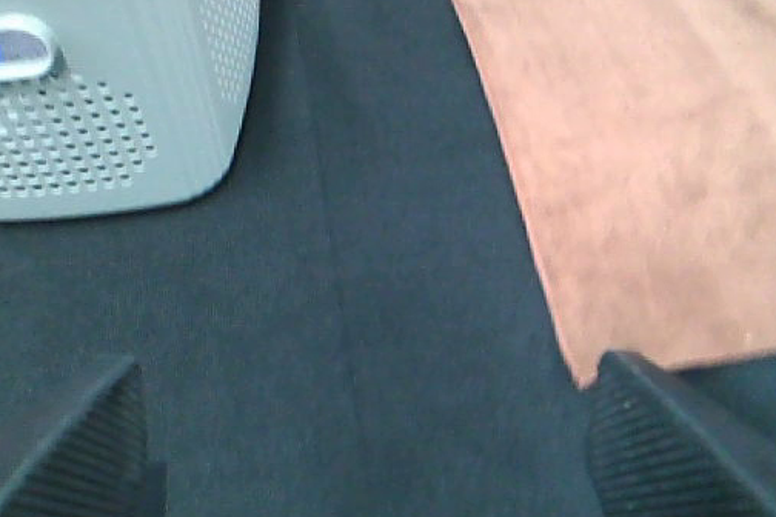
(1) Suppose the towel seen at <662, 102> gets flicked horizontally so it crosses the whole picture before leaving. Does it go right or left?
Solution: left
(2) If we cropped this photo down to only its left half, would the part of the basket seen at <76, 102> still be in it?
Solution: yes
